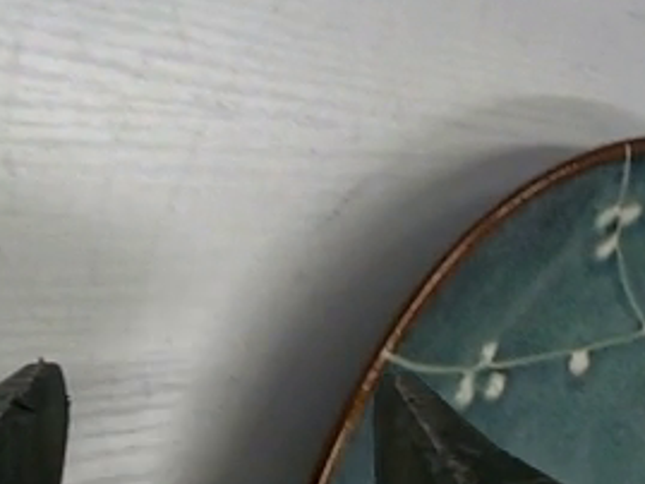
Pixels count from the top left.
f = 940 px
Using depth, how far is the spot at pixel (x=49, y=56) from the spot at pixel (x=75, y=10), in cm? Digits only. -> 1.0
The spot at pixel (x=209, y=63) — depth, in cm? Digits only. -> 18.1
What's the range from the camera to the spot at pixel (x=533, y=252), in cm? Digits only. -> 21.0
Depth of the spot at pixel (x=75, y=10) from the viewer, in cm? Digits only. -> 16.5
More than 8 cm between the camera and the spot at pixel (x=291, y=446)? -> yes
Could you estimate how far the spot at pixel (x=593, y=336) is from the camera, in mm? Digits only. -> 235
